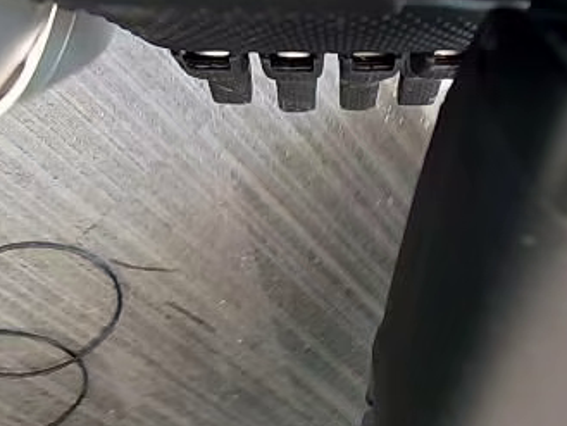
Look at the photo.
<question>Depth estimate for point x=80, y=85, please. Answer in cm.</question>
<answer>58.1 centimetres</answer>
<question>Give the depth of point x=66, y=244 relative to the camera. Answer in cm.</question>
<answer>65.5 centimetres</answer>
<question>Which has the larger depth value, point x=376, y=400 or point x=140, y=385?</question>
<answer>Point x=140, y=385</answer>
